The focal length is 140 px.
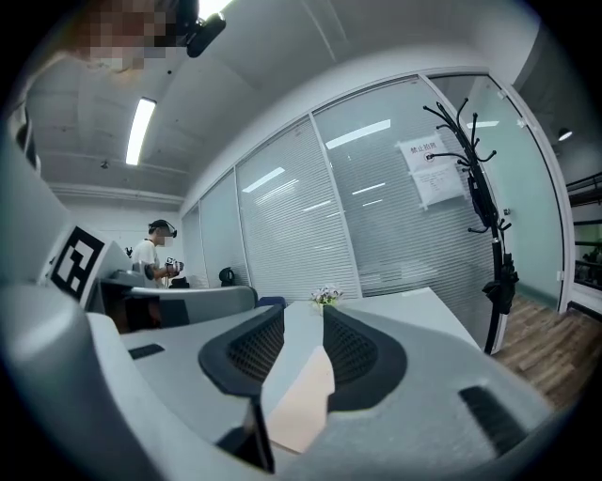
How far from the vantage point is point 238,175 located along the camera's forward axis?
1.55 metres

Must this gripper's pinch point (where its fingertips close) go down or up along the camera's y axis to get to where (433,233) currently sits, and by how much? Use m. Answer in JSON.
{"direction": "up", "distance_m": 0.073}

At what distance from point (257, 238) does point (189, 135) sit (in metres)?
2.70

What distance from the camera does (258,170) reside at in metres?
1.38

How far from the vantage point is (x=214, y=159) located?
6.226 feet

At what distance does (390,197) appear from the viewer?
31.58 inches

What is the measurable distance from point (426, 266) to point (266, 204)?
1350mm

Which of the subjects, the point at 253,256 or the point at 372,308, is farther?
the point at 253,256

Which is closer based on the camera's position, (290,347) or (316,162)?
(290,347)

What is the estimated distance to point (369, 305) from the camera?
0.73 metres

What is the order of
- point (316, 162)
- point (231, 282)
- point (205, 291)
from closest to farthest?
point (205, 291) → point (316, 162) → point (231, 282)

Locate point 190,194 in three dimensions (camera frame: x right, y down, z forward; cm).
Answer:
(-226.5, -84.9, 236.4)

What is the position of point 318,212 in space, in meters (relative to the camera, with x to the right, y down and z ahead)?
(0.120, -0.181, 1.048)

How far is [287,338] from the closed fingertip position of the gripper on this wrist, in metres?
0.64

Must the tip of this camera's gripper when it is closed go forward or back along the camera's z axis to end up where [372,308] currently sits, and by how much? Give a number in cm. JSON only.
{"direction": "forward", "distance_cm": 57.6}

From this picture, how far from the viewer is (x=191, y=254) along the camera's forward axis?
2.30m

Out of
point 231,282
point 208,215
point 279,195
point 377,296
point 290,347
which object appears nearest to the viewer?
point 290,347

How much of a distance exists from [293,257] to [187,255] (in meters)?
2.63

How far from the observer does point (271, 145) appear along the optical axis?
1299mm

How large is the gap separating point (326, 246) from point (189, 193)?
9.942ft

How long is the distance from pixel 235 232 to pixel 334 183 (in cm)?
118.8

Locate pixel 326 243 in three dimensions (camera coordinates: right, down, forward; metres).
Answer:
(0.177, 0.051, 1.014)

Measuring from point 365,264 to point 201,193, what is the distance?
8.550 feet

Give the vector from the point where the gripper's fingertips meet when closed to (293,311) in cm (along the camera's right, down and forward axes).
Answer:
(-5.9, 47.0, 81.3)

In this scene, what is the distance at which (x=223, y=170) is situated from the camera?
1728 millimetres

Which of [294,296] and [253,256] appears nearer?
[294,296]

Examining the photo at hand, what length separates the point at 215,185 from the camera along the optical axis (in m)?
1.82
